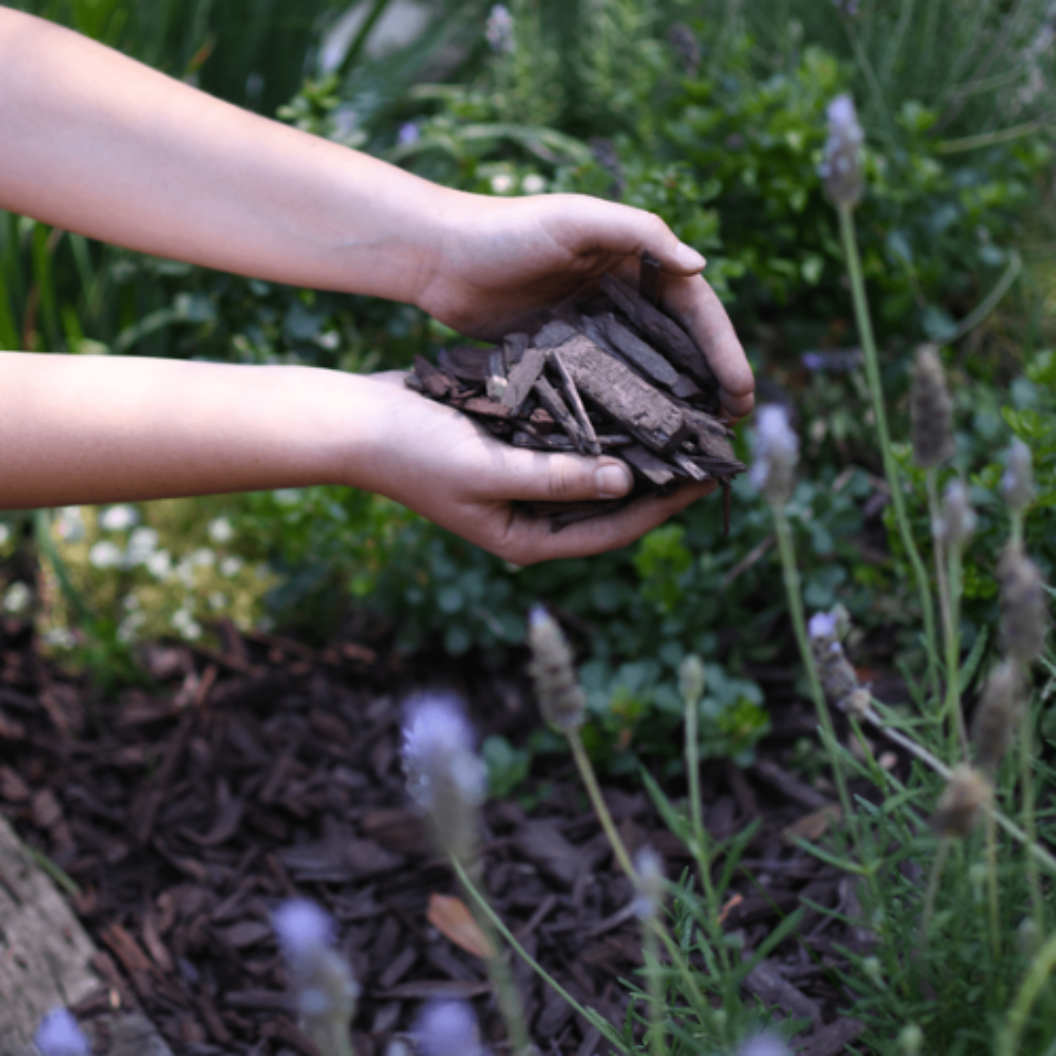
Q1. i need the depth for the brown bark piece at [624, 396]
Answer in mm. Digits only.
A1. 623

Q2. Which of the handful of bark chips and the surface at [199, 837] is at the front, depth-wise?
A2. handful of bark chips

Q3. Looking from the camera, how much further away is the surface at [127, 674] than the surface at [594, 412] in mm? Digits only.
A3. 213

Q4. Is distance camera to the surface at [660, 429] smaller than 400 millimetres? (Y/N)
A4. N

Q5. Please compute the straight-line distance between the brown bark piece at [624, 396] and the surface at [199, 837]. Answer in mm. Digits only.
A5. 340

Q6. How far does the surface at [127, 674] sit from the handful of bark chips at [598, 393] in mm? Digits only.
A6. 385

